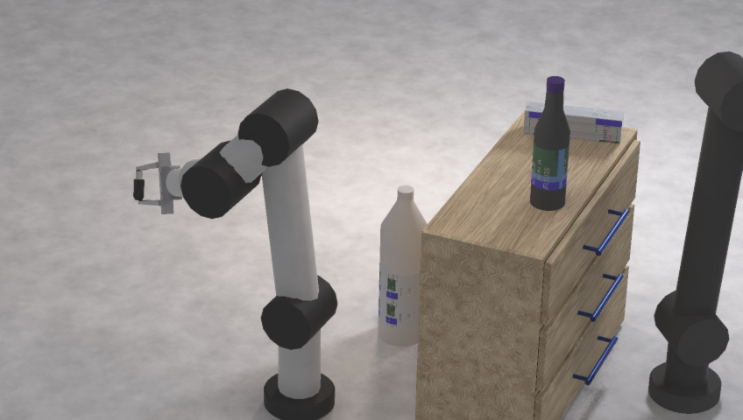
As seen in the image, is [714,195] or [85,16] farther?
[85,16]

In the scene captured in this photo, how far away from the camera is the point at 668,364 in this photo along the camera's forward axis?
375.3cm

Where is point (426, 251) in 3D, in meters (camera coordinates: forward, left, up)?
(3.493, -0.091, -0.069)

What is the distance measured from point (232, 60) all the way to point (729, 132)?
177.0 centimetres

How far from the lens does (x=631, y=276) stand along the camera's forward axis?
4.163m

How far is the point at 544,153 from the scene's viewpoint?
3502mm

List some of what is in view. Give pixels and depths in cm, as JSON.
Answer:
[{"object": "box", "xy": [582, 122], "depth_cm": 376.7}, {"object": "plug", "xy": [138, 186], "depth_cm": 368.5}]

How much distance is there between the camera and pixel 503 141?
12.378ft

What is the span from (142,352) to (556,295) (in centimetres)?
84.0

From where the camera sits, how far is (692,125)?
4.746 metres

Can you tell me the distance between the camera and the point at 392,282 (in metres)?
3.860

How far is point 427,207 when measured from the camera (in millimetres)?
4390

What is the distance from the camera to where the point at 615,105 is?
4.829 m

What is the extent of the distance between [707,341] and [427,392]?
1.654ft

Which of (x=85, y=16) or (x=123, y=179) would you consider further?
(x=85, y=16)

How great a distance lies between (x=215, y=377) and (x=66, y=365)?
0.276 metres

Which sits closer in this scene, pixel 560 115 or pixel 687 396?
pixel 560 115

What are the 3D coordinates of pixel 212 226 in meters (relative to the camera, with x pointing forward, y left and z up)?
(4.305, 0.326, -0.033)
